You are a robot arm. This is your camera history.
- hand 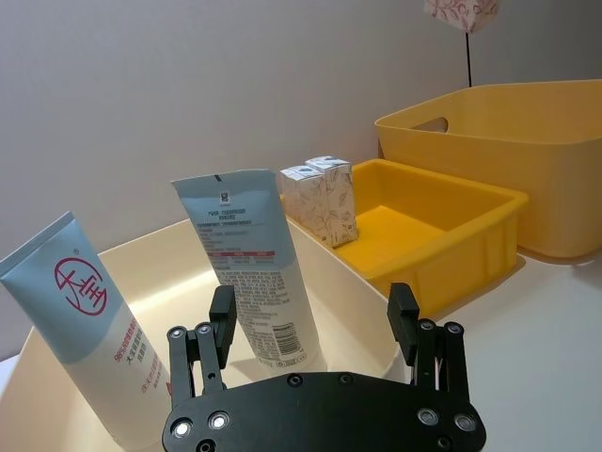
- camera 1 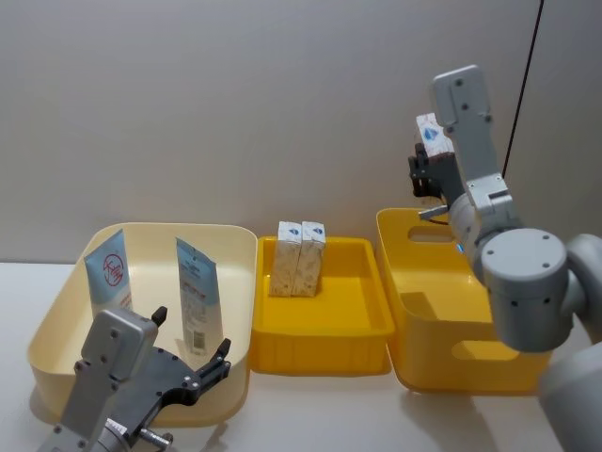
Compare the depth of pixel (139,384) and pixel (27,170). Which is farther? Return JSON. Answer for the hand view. {"value": "pixel (27,170)"}
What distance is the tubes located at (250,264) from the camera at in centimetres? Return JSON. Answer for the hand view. {"value_cm": 24.0}
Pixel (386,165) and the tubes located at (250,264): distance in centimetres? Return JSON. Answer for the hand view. {"value_cm": 30.8}
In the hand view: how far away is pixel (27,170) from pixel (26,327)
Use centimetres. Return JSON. {"value_cm": 17.8}
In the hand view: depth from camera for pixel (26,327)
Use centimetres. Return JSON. {"value_cm": 41.9}
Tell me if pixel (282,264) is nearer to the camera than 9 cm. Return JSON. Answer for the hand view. {"value": false}
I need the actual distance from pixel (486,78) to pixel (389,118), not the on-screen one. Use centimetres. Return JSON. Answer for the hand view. {"value_cm": 19.1}
